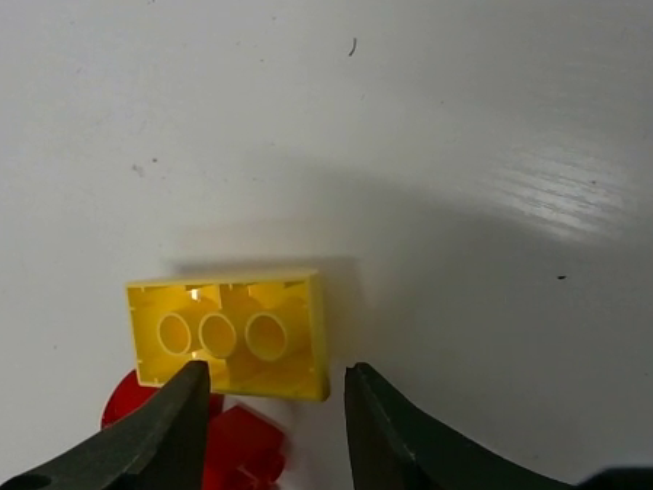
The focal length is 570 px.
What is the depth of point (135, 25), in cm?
17.8
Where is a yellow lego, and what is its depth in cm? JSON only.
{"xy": [255, 324], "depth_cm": 14.8}
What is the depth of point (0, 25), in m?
0.21
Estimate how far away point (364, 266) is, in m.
0.15
